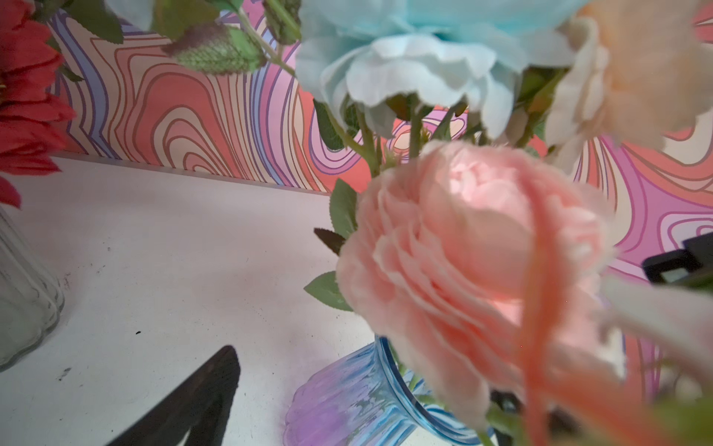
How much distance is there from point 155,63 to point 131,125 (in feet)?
0.36

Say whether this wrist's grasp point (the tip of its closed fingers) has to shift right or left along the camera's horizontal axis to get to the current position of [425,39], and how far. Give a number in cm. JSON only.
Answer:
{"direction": "right", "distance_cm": 1.7}

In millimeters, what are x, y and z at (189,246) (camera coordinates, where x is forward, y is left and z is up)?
(372, 253, -38)

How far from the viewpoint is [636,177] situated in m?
0.52

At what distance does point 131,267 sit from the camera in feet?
1.04

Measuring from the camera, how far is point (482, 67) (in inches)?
2.42

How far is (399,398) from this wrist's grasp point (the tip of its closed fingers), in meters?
0.07

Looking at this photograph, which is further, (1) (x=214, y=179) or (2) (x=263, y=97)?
(1) (x=214, y=179)

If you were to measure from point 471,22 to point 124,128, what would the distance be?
0.55 m

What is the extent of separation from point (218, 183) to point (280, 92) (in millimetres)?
205

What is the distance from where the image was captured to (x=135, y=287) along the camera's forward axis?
30.4 centimetres

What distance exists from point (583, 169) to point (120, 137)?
94.7 centimetres

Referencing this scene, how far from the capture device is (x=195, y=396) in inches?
2.79

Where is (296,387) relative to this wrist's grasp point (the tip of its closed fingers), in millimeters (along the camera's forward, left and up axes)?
(219, 78, -147)

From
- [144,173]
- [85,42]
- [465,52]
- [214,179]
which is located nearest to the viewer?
[465,52]

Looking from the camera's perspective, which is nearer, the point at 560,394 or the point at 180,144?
the point at 560,394

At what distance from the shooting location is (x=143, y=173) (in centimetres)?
42.3

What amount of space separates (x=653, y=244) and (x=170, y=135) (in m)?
0.94

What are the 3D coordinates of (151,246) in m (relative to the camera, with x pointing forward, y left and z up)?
(0.345, 0.288, -0.036)

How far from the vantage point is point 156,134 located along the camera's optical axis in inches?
17.19

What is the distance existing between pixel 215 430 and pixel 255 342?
27.4 centimetres

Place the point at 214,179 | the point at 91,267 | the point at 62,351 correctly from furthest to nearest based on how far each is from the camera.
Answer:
the point at 214,179, the point at 91,267, the point at 62,351

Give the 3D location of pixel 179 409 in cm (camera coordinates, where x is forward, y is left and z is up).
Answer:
(6.5, 4.7, -4.7)

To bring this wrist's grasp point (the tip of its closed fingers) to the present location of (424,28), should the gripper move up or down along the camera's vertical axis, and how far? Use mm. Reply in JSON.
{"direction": "up", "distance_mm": 94}

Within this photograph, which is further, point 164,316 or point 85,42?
point 85,42

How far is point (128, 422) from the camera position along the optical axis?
22.9 cm

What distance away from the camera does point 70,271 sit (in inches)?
11.19
